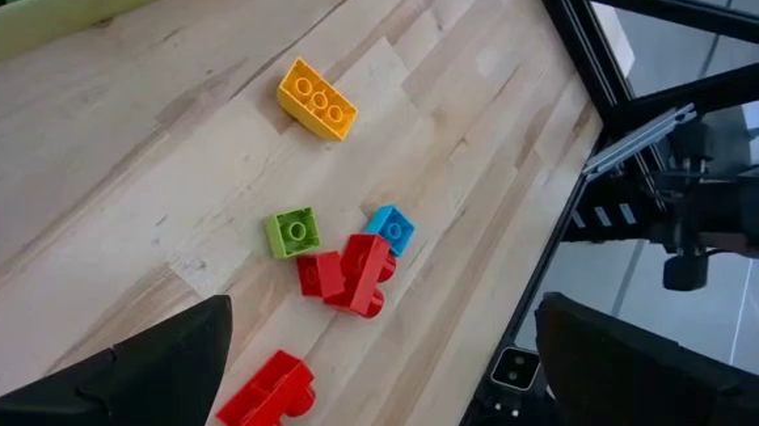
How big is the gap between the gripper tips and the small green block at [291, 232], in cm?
21.4 centimetres

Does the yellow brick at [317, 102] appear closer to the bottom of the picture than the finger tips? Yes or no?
no

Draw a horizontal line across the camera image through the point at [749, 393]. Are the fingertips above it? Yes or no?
yes

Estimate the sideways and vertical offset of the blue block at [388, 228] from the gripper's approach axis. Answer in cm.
right: 2.7 centimetres, then down: 5.9 centimetres

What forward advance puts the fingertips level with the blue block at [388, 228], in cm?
23.7 centimetres

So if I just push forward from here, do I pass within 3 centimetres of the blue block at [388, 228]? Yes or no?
no

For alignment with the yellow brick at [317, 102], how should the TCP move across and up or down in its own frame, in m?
left: 0.031 metres, then up: 0.040 metres

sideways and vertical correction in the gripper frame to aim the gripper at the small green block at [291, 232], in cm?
left: 4.9 centimetres, then down: 5.0 centimetres

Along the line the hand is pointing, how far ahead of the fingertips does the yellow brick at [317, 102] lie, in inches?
9.8 inches

